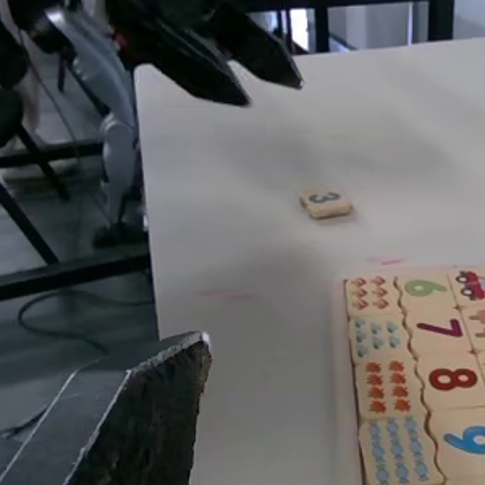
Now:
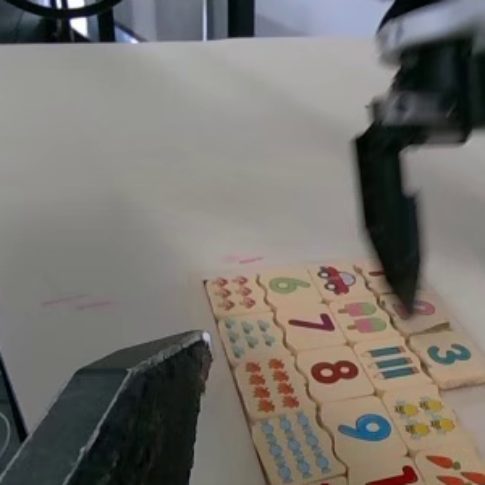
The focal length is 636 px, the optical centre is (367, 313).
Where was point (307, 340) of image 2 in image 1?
[432, 344]
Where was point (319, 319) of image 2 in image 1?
[448, 324]
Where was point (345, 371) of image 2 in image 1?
[463, 379]
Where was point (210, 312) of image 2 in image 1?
[344, 311]
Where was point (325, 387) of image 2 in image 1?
[440, 393]
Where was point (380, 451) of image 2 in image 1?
[483, 466]
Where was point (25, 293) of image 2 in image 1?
[188, 285]
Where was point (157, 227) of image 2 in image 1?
[313, 228]
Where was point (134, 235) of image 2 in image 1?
[291, 235]
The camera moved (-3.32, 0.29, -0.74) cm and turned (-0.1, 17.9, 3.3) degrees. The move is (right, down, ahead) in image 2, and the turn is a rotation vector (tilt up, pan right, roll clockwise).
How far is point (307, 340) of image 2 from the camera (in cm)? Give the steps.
Match in image 1: (432, 344)
Lens distortion: small
Corrected for the turn = (432, 344) rotated by (0.1, -17.9, -3.3) degrees = (233, 345)
Parallax in x = 233 - 307 = -74 px
Pixels from centre = 233 - 367 = -134 px
Depth = (focal length * move right - pixels from centre * move ahead) / parallax = (636 * (-3.32) - (-134) * (-0.74)) / (-74) = (-2111.52 - 99.16) / (-74) = -2210.68 / (-74) = 29.9 cm
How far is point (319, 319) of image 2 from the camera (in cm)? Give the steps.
Match in image 1: (448, 324)
Lens distortion: small
Corrected for the turn = (448, 324) rotated by (0.1, -17.9, -3.3) degrees = (248, 324)
Parallax in x = 248 - 319 = -71 px
Pixels from centre = 248 - 367 = -119 px
Depth = (focal length * move right - pixels from centre * move ahead) / parallax = (636 * (-3.32) - (-119) * (-0.74)) / (-71) = (-2111.52 - 88.06) / (-71) = -2199.58 / (-71) = 31.0 cm
